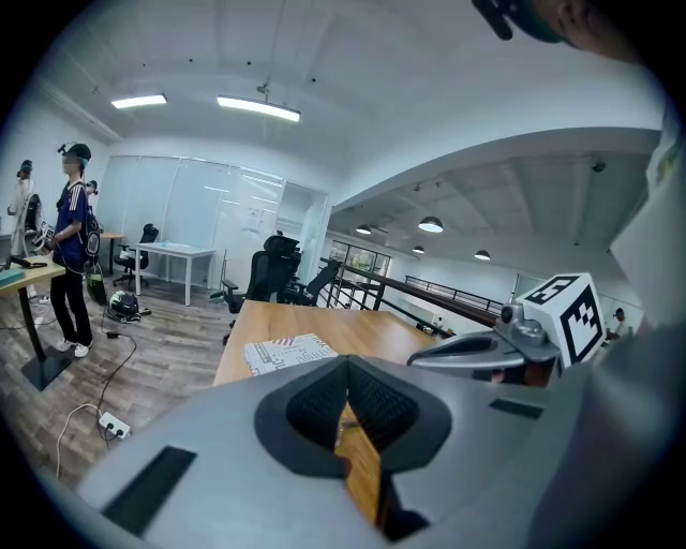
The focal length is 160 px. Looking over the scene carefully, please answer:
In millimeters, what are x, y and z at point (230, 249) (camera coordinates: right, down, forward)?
(-2019, -465, 2612)

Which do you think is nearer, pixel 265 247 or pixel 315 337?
pixel 315 337

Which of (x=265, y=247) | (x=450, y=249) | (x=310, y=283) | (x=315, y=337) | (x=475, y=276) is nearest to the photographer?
(x=315, y=337)

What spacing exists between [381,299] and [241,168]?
10.756 ft

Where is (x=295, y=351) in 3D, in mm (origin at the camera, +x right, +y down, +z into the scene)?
(-140, 232, 455)

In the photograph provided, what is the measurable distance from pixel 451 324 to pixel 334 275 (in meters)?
4.064

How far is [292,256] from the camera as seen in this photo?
1.419m

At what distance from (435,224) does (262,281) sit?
303.0 cm

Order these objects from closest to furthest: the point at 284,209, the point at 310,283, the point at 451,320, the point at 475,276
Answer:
the point at 310,283 → the point at 284,209 → the point at 451,320 → the point at 475,276

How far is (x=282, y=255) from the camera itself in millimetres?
1342

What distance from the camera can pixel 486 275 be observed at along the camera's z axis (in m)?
4.339

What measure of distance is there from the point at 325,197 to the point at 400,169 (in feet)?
6.206

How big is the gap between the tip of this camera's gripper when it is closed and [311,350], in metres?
0.426

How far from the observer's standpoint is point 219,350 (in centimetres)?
124.0

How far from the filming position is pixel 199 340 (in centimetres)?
124.2

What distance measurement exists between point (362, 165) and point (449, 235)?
4.699m

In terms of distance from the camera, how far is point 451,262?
17.641 feet

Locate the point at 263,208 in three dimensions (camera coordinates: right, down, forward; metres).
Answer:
(-1.469, -1.243, 2.745)

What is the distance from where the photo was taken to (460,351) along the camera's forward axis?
0.149 metres

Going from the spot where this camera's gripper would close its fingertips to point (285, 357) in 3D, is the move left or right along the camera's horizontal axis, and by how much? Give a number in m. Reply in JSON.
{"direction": "left", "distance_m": 0.165}

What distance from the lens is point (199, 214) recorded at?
2.264m

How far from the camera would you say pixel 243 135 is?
225.2cm

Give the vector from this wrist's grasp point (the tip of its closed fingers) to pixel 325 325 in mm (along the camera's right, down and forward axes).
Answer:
(-86, 190, 645)

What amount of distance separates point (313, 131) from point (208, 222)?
2.590 meters

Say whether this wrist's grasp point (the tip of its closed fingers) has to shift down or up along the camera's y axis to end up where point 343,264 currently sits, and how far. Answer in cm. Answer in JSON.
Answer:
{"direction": "up", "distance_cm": 20.8}

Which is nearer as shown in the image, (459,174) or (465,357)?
(465,357)

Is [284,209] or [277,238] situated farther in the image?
[284,209]
